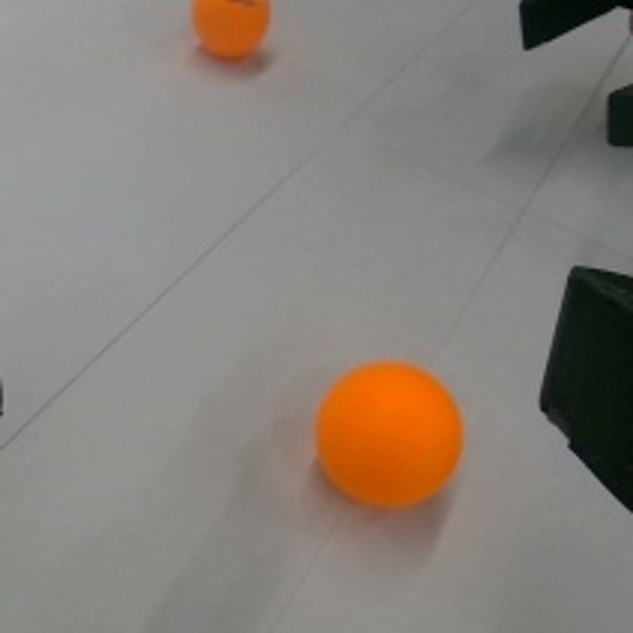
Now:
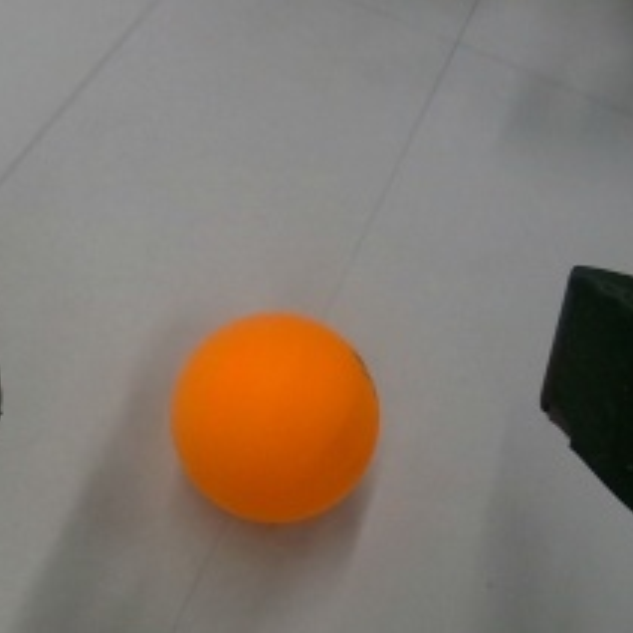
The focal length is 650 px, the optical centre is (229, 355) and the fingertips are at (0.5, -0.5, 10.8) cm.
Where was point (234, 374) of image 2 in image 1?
[365, 394]
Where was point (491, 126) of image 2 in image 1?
[550, 271]
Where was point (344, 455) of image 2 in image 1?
[436, 460]
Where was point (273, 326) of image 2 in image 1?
[390, 369]
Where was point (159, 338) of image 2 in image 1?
[296, 387]
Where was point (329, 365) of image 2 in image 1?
[427, 398]
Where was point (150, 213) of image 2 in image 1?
[293, 303]
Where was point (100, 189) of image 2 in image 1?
[256, 285]
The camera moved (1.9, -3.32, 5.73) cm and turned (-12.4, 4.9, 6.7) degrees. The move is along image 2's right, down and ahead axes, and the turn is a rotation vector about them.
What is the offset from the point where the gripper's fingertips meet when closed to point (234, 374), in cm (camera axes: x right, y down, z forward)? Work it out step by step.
Match in image 1: (365, 394)
Lens distortion: small
Corrected for the turn = (365, 394) rotated by (12.4, -4.9, -6.7) degrees = (304, 240)
Shift in y = 240 − 374 = -134 px
Pixels from centre = 240 − 355 = -115 px
Depth = (focal length × move down − pixels from centre × move ahead) / shift = (650 × (-3.32) − (-115) × 5.73) / (-134) = (-2158 − (-658.95)) / (-134) = -1499.05 / (-134) = 11.2 cm
Right of the camera = (x − centre x) × depth / focal length = (234 − 229) × 11.2 / 650 = 0.1 cm
Down from the camera = (y − centre y) × depth / focal length = (374 − 355) × 11.2 / 650 = 0.3 cm
From the fingertips = (right, down, depth) − fingertips = (0.1, 0.3, 11.2) − (0.5, -0.5, 10.8) = (-0.4, 0.8, 0.4) cm
Between the fingers? yes
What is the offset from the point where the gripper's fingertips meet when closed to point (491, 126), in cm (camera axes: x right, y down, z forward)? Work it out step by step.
Match in image 1: (550, 271)
Lens distortion: small
Corrected for the turn = (550, 271) rotated by (12.4, -4.9, -6.7) degrees = (479, 92)
Shift in y = 92 − 126 = -34 px
Pixels from centre = 92 − 355 = -263 px
Depth = (focal length × move down − pixels from centre × move ahead) / shift = (650 × (-3.32) − (-263) × 5.73) / (-34) = (-2158 − (-1506.99)) / (-34) = -651.01 / (-34) = 19.1 cm
Right of the camera = (x − centre x) × depth / focal length = (491 − 229) × 19.1 / 650 = 7.7 cm
Down from the camera = (y − centre y) × depth / focal length = (126 − 355) × 19.1 / 650 = -6.7 cm
From the fingertips = (right, down, depth) − fingertips = (7.7, -6.7, 19.1) − (0.5, -0.5, 10.8) = (7.2, -6.2, 8.3) cm
Between the fingers? no
